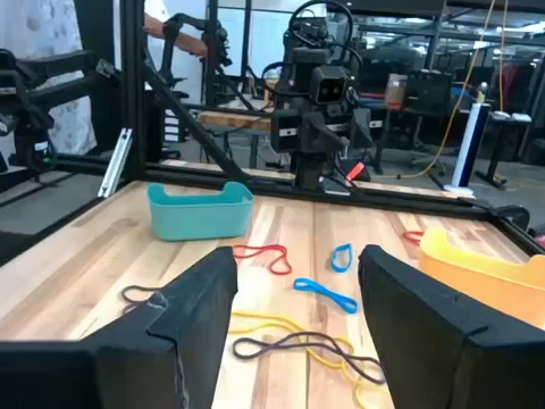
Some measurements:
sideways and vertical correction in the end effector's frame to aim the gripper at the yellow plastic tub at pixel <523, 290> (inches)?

10 in to the right, 7 in down

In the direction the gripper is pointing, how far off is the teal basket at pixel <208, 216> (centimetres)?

39 cm

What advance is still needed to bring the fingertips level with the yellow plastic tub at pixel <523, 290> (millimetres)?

234 mm

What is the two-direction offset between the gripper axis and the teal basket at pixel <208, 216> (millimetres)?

98 mm to the left, 150 mm down

